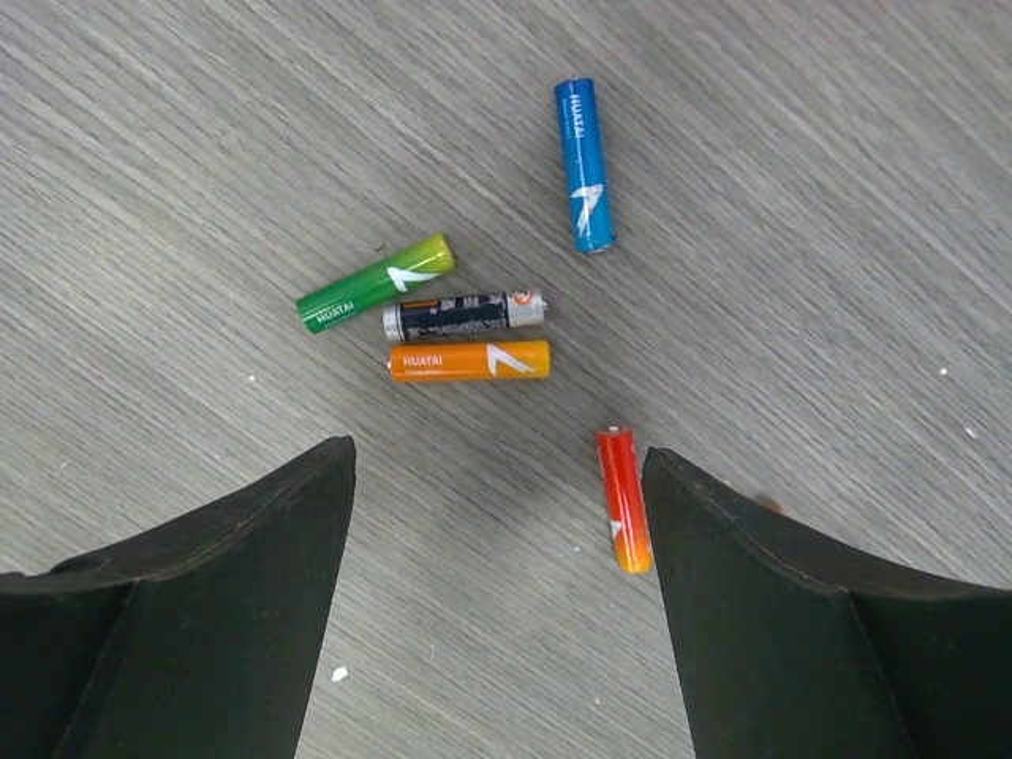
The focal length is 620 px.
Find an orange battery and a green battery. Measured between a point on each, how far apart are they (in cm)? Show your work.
Orange battery: pixel (617, 446), depth ≈ 17.2 cm
Green battery: pixel (402, 272), depth ≈ 16.0 cm
Difference across the image ≈ 7.4 cm
Depth difference = 17.2 - 16.0 = 1.2 cm
Straight-line distance = √(difference across the image² + depth difference²) = √(7.4² + 1.2²) = 7.5 cm
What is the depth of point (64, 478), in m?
0.176
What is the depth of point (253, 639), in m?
0.090
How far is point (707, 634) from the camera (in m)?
0.100
